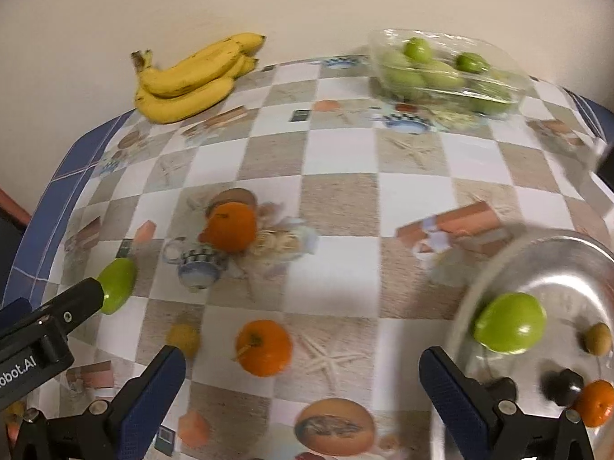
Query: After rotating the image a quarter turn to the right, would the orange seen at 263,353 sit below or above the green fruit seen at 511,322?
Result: Above
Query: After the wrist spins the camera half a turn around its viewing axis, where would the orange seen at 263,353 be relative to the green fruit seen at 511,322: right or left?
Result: Right
